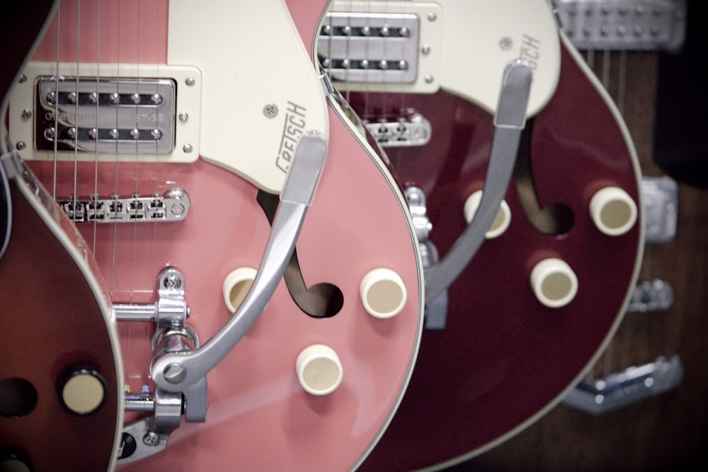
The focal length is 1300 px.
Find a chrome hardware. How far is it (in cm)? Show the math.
Position in the image: (265, 274)
Opposite edges: (182, 390), (326, 144)
Size in pixels = sqrt((326 - 182)**2 + (390 - 144)**2) = 285 px
True size ~ 13.4 cm
Depth = focal length * true size / size in pixels = 1300 * 13.4 / 285 = 61.1 cm
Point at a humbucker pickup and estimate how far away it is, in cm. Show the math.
Position in the image: (106, 112)
Opposite edges: (10, 112), (200, 113)
Size in pixels = sqrt((200 - 10)**2 + (113 - 112)**2) = 190 px
True size ~ 9.3 cm
Depth = focal length * true size / size in pixels = 1300 * 9.3 / 190 = 63.6 cm
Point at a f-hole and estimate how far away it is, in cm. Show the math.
Position in the image: (294, 279)
Opposite edges: (258, 190), (326, 316)
Size in pixels = sqrt((326 - 258)**2 + (316 - 190)**2) = 143 px
True size ~ 7.3 cm
Depth = focal length * true size / size in pixels = 1300 * 7.3 / 143 = 66.4 cm
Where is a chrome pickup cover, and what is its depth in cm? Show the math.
Position in the image: (105, 114)
Opposite edges: (34, 113), (174, 117)
Size in pixels = sqrt((174 - 34)**2 + (117 - 113)**2) = 140 px
True size ~ 6.9 cm
Depth = focal length * true size / size in pixels = 1300 * 6.9 / 140 = 64.1 cm
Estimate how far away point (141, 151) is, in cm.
64.5
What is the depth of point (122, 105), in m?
0.638
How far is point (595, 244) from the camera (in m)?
0.787
